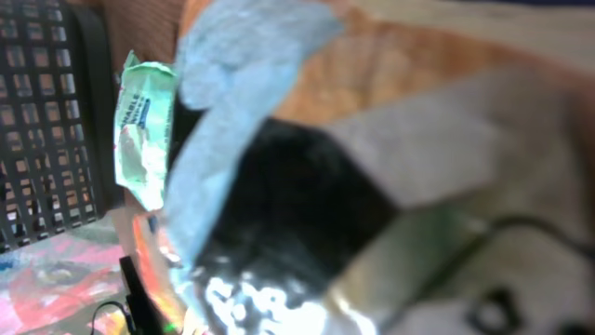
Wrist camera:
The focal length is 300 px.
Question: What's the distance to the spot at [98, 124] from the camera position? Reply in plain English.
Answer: Looks like 44.3 centimeters.

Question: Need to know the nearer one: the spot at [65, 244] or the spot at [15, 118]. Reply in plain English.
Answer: the spot at [15, 118]

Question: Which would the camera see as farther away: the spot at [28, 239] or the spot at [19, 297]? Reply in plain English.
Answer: Looks like the spot at [19, 297].

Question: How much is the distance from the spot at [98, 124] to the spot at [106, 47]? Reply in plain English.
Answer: Best guess: 11.1 centimeters.

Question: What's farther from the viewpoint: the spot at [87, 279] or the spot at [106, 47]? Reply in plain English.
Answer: The spot at [87, 279] is further away.

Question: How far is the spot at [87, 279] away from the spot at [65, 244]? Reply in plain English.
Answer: Around 17.1 centimeters.

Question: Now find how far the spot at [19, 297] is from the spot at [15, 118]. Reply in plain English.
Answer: 84.2 centimeters

